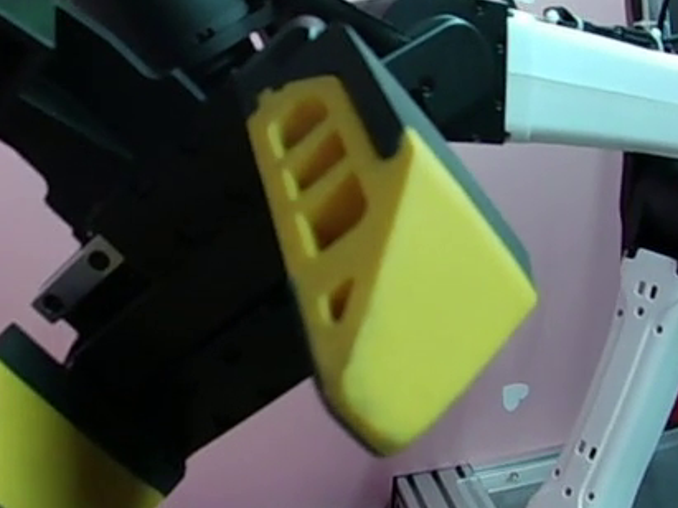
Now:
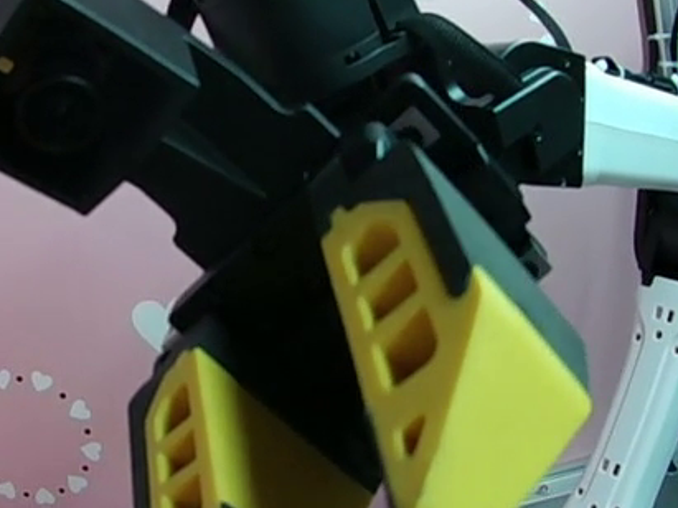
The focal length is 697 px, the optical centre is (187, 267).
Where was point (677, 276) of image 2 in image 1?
[660, 249]
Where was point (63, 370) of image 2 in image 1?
hidden
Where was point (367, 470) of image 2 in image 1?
moved
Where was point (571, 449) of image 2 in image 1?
[541, 437]
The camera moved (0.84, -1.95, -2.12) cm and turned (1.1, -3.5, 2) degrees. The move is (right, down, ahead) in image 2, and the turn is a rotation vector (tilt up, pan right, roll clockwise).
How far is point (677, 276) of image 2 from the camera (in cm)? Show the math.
Match in image 1: (660, 249)
Lens distortion: too large to triangulate
Estimated depth ≈ 35.1 cm
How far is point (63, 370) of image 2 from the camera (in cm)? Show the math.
Match in image 1: hidden, so can't triangulate
Estimated depth ≈ 71.3 cm
